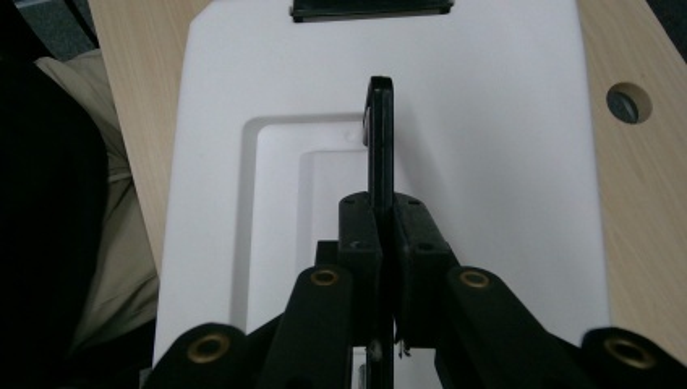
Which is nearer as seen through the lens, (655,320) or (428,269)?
(428,269)

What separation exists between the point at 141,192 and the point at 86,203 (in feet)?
0.37

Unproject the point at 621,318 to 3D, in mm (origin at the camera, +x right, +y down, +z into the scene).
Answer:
(263, 117, 330)

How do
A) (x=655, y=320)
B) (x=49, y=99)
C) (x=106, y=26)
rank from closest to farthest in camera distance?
1. (x=655, y=320)
2. (x=106, y=26)
3. (x=49, y=99)

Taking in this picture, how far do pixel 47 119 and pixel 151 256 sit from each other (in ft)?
0.65

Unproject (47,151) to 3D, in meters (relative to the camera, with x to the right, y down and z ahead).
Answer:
(-0.328, -0.047, 0.388)

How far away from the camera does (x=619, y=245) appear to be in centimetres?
34.5

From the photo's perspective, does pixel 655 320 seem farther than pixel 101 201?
No

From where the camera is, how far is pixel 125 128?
36.0 cm

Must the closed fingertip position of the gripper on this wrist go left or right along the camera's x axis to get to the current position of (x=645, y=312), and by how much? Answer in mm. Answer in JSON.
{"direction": "right", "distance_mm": 278}

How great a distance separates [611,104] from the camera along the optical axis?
1.283ft

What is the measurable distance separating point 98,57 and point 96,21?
9.6 centimetres

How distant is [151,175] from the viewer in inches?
13.78

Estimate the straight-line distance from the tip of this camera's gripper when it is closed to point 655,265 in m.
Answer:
0.38

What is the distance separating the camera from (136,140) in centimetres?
35.8

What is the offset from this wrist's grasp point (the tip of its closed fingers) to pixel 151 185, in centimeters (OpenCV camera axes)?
(-19.9, -1.5, 23.5)

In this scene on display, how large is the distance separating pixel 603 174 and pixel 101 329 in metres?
0.60

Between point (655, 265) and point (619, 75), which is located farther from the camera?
point (619, 75)

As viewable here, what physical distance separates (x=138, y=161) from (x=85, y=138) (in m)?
0.13

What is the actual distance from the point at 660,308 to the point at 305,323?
0.42 metres

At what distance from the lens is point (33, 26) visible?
112.5 centimetres

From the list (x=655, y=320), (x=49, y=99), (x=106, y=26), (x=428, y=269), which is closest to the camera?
(x=428, y=269)

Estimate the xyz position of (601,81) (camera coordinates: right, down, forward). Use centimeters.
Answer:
(28.6, -12.4, 38.6)

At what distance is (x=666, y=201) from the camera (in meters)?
0.36

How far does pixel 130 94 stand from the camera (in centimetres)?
36.8

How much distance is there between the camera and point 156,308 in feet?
1.44

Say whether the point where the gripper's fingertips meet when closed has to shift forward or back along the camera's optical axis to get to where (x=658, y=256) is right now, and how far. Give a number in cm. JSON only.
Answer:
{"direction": "forward", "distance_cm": 23.1}
